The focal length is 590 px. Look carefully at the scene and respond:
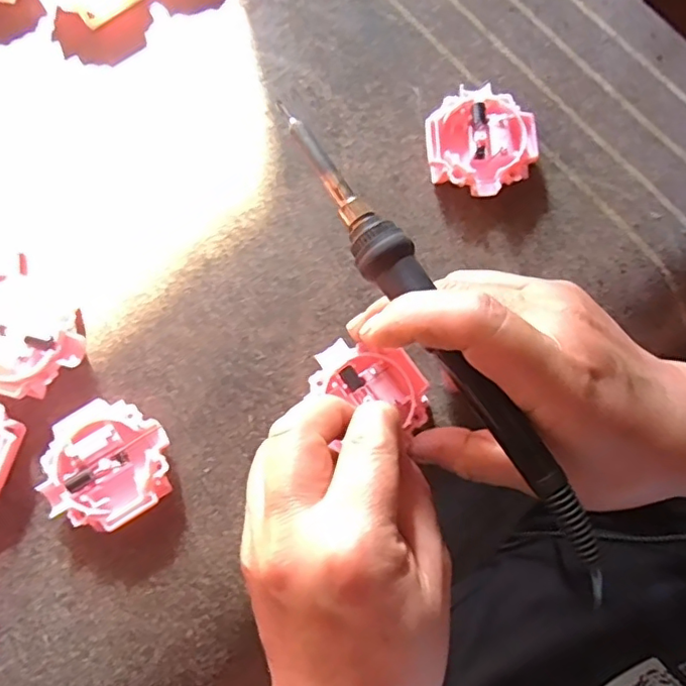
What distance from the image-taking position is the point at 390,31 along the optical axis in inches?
12.48

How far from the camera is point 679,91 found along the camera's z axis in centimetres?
31.1

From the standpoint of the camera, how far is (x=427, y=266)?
0.943 ft

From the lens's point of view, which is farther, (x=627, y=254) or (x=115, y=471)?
(x=627, y=254)

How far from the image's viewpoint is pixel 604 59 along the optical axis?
0.314m

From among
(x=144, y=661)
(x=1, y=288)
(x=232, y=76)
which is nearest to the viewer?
(x=144, y=661)

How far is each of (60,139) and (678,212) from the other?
31.2 centimetres

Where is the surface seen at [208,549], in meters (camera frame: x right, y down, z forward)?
(-0.060, 0.092, 0.257)

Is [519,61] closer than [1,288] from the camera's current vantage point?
No

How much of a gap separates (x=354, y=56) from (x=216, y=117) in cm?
7.9

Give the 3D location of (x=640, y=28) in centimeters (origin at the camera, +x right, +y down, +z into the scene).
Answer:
(15.7, -16.6, 31.9)

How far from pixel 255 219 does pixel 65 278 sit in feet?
0.311

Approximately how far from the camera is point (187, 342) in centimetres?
27.7

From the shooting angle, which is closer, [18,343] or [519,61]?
[18,343]

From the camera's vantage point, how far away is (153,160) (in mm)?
303

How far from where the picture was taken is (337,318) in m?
0.282

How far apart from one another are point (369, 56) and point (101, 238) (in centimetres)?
16.7

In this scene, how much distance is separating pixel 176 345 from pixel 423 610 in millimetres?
160

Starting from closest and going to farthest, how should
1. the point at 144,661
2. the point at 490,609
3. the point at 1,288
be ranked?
the point at 144,661
the point at 1,288
the point at 490,609

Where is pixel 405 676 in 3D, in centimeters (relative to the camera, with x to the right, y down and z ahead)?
(2.1, 11.5, 19.8)

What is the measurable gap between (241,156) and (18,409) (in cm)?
16.2

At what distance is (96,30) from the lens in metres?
0.315

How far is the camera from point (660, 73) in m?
0.312
